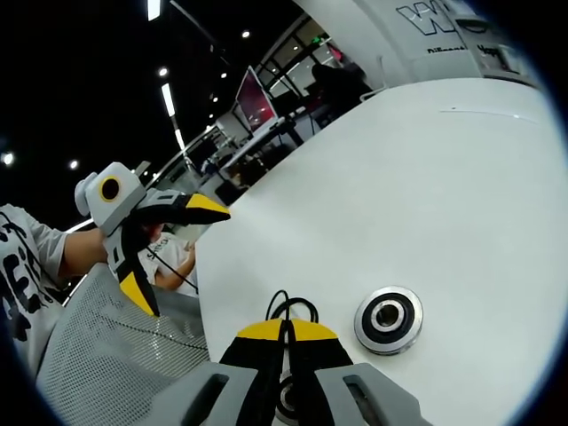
Relative to the camera, point (x=231, y=185) sits at a depth of 3168 mm.
Relative to the camera, point (x=324, y=181) sits at a depth of 296 mm.
Measured from the camera, point (x=182, y=80) is 2035 mm away.
The camera's distance to point (x=213, y=91) is greater than its distance to point (x=442, y=249) by 2898 mm.
Point (x=408, y=222) is at a depth of 143 mm.
